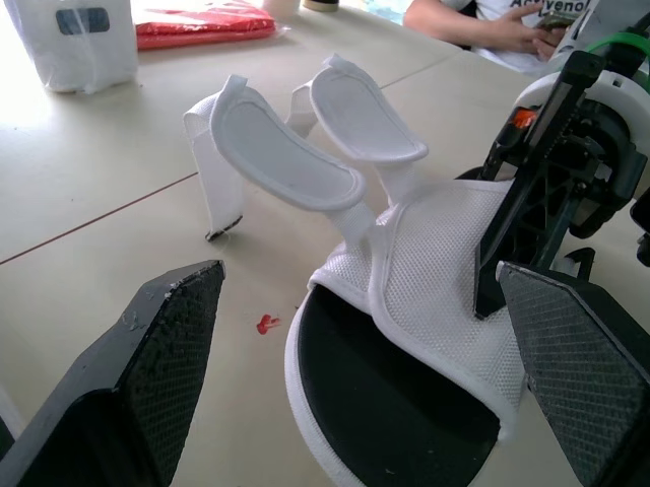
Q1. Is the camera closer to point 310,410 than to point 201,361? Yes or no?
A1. no

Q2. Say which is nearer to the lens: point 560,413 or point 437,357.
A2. point 560,413

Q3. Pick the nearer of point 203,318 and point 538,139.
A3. point 203,318

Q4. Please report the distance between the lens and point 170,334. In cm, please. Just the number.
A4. 6.8

